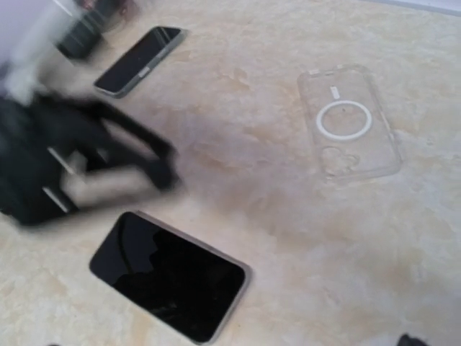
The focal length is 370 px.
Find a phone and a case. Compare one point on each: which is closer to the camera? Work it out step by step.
Phone: at (191, 285), depth ≈ 29.0 cm
Case: at (354, 143), depth ≈ 33.6 cm
Depths: 29.0 < 33.6
Answer: phone
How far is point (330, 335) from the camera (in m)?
0.244
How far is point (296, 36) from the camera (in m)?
0.461
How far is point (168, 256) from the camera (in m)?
0.312
